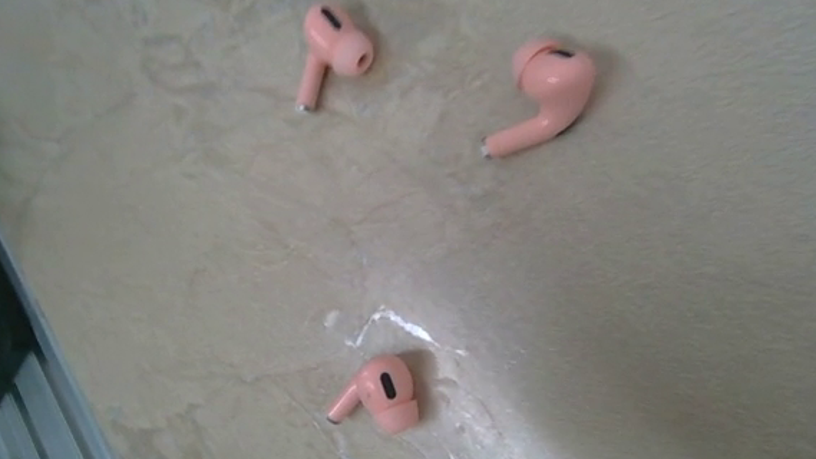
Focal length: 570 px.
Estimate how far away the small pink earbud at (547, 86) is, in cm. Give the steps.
True span ~ 2.5 cm
Endpoints: (525, 148), (562, 46)
Span in pixels = sqrt((562 - 525)**2 + (148 - 46)**2) = 109 px
Depth = focal length * true span / span in pixels = 570 * 2.5 / 109 = 13.1 cm
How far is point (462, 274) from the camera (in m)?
0.15
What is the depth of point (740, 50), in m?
0.12
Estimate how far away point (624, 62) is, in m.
0.13
